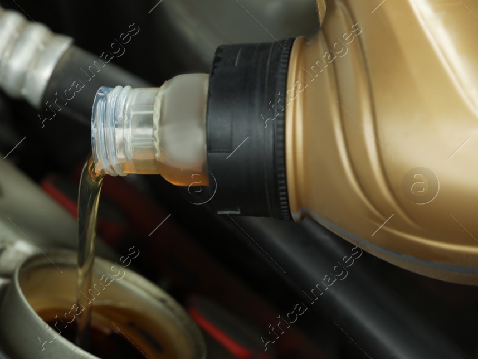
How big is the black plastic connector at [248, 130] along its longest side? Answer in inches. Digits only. 1.9
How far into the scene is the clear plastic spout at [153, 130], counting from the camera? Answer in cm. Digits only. 33.5
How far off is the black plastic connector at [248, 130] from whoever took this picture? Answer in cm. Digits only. 31.4
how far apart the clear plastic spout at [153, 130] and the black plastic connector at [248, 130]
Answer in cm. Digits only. 3.3
